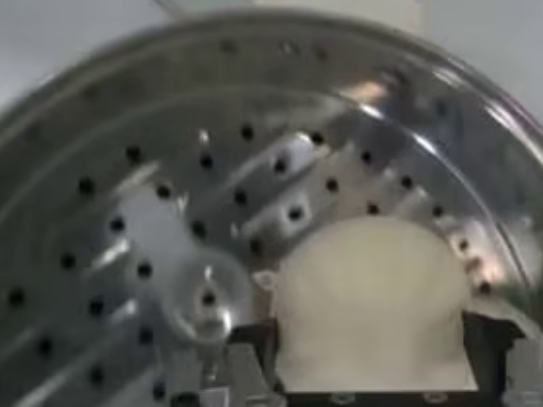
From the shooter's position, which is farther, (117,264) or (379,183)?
(379,183)

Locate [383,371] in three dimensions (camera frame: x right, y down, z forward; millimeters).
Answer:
(38, 56, 212)

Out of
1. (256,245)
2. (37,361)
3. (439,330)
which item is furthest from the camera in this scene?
(256,245)

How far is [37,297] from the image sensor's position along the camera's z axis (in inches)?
11.02

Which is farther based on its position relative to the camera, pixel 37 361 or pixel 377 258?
pixel 37 361

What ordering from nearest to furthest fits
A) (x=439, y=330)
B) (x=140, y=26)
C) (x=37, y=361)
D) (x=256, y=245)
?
(x=439, y=330) < (x=37, y=361) < (x=256, y=245) < (x=140, y=26)

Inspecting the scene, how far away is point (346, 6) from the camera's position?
268 mm

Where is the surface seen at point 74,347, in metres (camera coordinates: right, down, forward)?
(-0.081, 0.060, 0.279)

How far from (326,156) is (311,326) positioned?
0.118m

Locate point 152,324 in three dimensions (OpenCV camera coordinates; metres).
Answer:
(-0.051, 0.053, 0.288)

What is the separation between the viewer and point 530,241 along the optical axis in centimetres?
29.5

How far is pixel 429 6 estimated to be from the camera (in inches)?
20.15

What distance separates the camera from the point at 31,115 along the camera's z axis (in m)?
0.224

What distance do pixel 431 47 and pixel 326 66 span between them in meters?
0.050

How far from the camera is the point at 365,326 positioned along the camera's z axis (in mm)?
219

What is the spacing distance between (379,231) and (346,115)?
101 millimetres

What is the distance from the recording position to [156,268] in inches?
11.53

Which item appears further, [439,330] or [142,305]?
[142,305]

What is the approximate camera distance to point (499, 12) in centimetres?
52.6

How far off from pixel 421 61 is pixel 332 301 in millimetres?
111

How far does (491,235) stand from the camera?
30.7 centimetres

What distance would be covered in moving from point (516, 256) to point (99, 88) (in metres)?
0.203

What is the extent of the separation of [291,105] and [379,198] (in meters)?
0.064
